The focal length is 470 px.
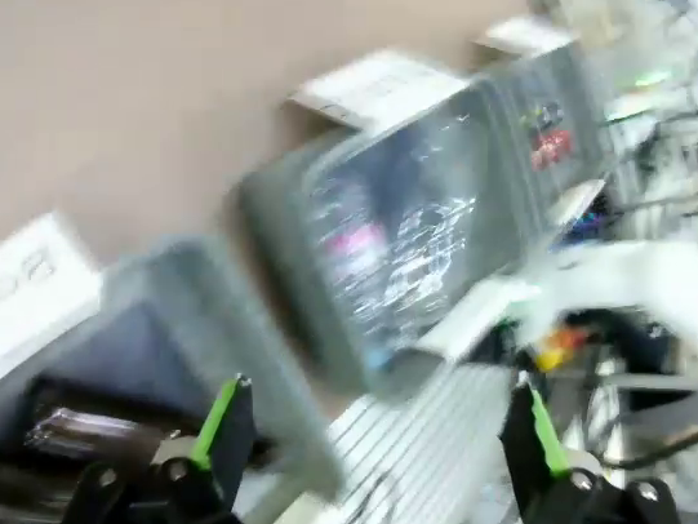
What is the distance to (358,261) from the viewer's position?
0.457 m

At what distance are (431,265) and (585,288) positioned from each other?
38.2 centimetres

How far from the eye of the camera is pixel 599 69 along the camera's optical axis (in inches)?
53.05

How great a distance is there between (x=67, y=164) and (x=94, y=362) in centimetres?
14.2

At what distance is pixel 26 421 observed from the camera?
0.243m

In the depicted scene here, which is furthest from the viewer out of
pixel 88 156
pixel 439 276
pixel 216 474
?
pixel 439 276

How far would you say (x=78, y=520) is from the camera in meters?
0.074

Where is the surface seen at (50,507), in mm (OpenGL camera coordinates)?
(-203, -166, -242)

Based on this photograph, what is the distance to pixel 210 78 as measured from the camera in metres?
0.367

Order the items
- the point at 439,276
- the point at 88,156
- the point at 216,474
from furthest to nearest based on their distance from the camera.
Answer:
the point at 439,276 → the point at 88,156 → the point at 216,474

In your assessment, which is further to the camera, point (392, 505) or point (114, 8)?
point (392, 505)

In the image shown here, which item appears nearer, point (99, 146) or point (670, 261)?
point (99, 146)

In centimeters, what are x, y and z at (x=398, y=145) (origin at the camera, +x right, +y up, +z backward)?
(5.3, 12.7, -49.7)

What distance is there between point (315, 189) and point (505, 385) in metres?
0.706

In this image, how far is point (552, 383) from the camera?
92.0 cm

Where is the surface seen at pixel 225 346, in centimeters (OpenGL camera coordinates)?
(-8.8, -6.0, -32.2)

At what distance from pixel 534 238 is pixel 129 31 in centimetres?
46.7

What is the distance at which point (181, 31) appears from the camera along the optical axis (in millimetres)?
352

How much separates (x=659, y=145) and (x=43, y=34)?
225.6 centimetres

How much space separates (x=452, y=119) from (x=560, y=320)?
55.7 cm

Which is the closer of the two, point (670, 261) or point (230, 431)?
point (230, 431)

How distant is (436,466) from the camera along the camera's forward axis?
2.231ft

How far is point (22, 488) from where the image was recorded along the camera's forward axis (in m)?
0.230
